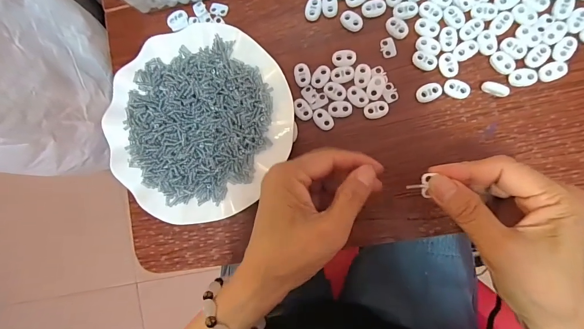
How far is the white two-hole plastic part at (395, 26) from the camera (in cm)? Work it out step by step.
Edges: (385, 28), (408, 28)
Physical size ≈ 2.2 cm
Apparent size = 408 - 385 = 23 px
Focal length ≈ 330 px
Distance from the camera = focal length * physical size / apparent size = 330 * 2.2 / 23 = 31.6 cm
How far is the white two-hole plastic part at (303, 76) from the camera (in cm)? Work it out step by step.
Edges: (302, 63), (302, 87)
Physical size ≈ 2.4 cm
Apparent size = 87 - 63 = 24 px
Distance from the camera = focal length * physical size / apparent size = 330 * 2.4 / 24 = 33.0 cm
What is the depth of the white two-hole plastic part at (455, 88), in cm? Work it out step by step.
Edges: (443, 89), (470, 89)
Physical size ≈ 2.5 cm
Apparent size = 470 - 443 = 27 px
Distance from the camera = focal length * physical size / apparent size = 330 * 2.5 / 27 = 30.6 cm
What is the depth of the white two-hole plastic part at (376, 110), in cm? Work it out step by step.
Edges: (363, 110), (389, 110)
Physical size ≈ 2.4 cm
Apparent size = 389 - 363 = 26 px
Distance from the camera = focal length * physical size / apparent size = 330 * 2.4 / 26 = 30.5 cm
